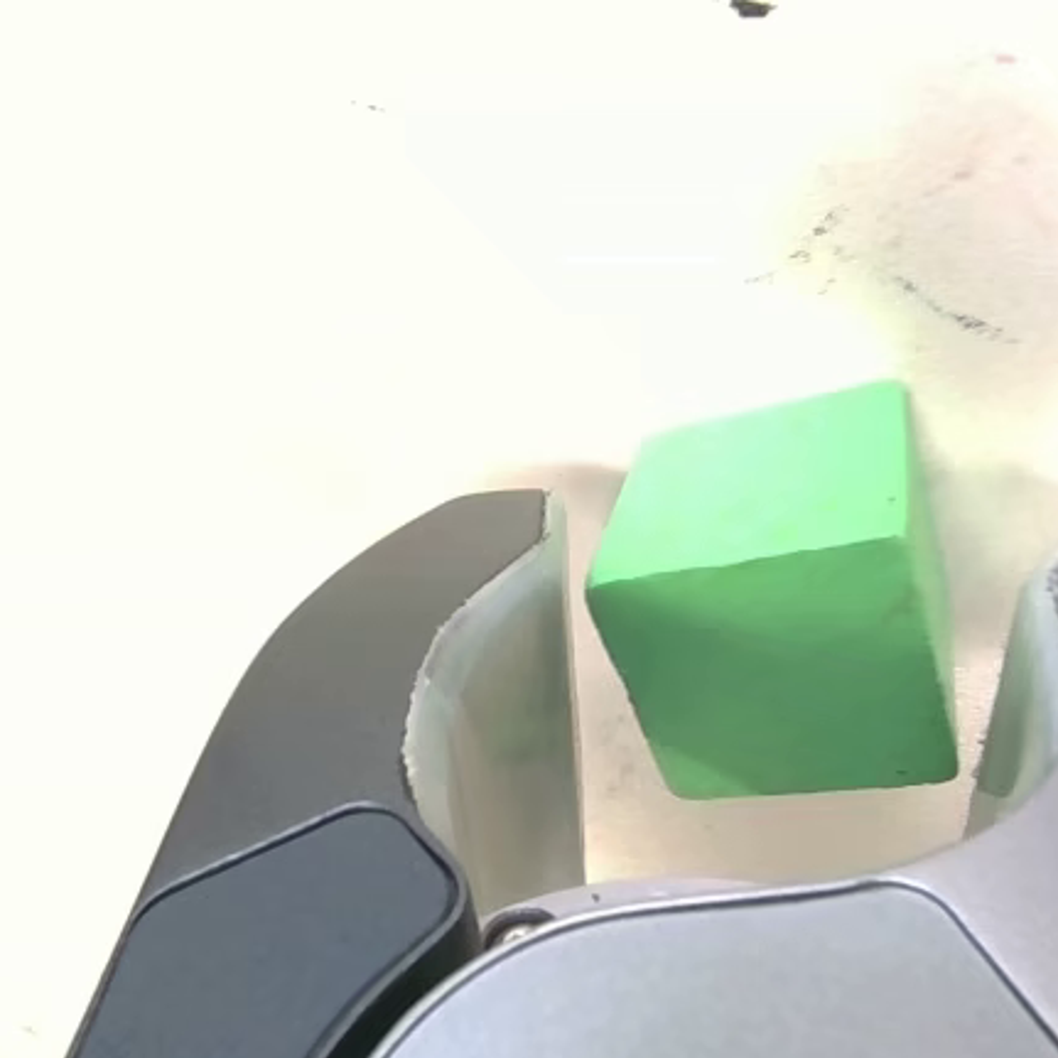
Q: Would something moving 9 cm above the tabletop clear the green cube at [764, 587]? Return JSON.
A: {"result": true}
